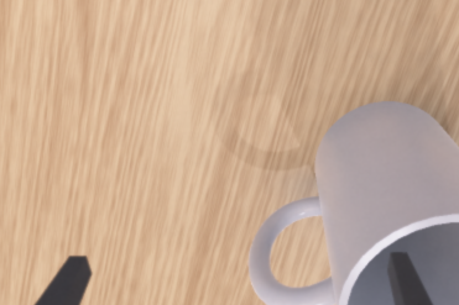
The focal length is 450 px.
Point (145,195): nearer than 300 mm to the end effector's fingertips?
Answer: Yes
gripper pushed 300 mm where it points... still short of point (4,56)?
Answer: No
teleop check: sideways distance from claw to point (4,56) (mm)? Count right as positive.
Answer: -133
